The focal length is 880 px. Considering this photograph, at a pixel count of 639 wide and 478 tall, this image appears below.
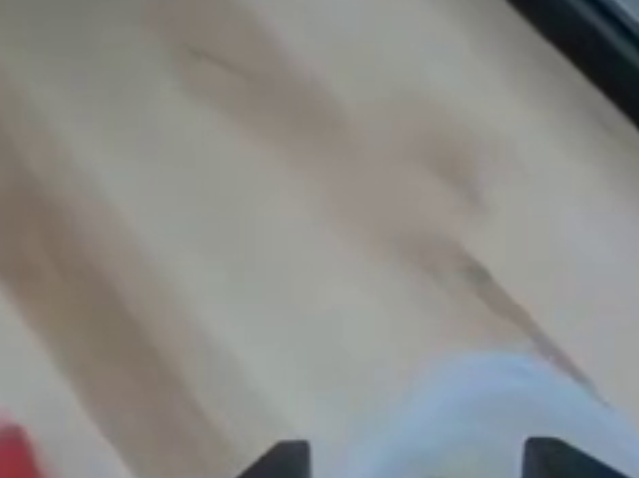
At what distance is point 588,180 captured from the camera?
324 mm

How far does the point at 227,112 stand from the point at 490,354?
0.123 metres

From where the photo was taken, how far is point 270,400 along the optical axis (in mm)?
258

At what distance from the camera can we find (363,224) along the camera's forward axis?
297 millimetres

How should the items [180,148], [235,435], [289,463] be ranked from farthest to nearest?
1. [180,148]
2. [235,435]
3. [289,463]

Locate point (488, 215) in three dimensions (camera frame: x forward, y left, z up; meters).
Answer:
(0.308, -0.059, 0.007)

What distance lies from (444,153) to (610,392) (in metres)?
0.102

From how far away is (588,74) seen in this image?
0.351 m

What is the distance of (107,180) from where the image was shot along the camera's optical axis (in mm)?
290

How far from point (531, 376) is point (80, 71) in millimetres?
201

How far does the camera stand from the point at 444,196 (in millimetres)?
309

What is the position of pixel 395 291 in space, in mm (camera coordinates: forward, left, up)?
(285, -25, -18)

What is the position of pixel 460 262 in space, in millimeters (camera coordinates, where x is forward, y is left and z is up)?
(295, -48, -8)

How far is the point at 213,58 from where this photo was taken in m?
0.325

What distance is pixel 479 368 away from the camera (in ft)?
0.588

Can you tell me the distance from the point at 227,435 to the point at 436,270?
9.0 centimetres

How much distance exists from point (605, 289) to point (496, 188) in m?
0.051

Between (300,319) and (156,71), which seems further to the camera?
(156,71)

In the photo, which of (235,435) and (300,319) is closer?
(235,435)

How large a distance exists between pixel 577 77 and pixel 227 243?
16.1 cm

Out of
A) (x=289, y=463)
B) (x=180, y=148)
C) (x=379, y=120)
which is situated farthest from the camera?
(x=379, y=120)

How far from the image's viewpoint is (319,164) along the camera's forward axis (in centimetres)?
30.7

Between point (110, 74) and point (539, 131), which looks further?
point (539, 131)
